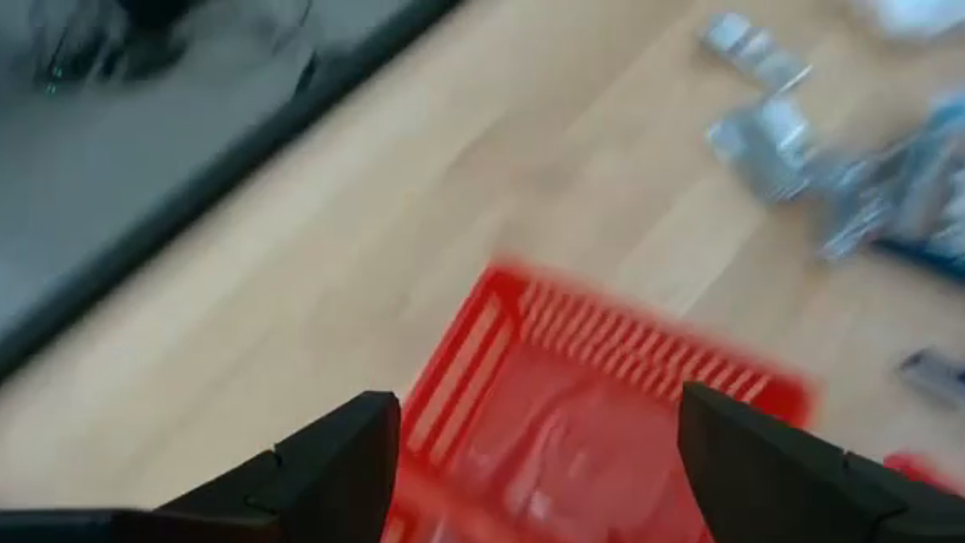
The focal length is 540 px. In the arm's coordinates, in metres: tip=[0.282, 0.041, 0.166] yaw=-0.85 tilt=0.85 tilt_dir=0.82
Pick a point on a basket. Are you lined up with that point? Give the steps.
Basket: at (540, 468)
Where the gripper would land if it went straight down: (547, 515)
Gap right in the picture ≈ -0.003 m
Gap up in the picture ≈ 0.022 m
Picture right, in the arm's axes = (cos(yaw), sin(yaw)) = (cos(-0.85), sin(-0.85)) = (0.660, -0.751)
Picture up, in the arm's axes = (-sin(yaw), cos(yaw)) = (0.751, 0.660)
Move = gap right × picture right + gap up × picture up = -0.003 × (0.660, -0.751) + 0.022 × (0.751, 0.660) = (0.015, 0.017) m
Target = tip + move = (0.282, 0.041) + (0.015, 0.017) = (0.297, 0.058) m
Distance to move = √(0.015² + 0.017²) = 0.023 m
Lined up (within 0.02 m)? 0.023 ≥ 0.02, so no
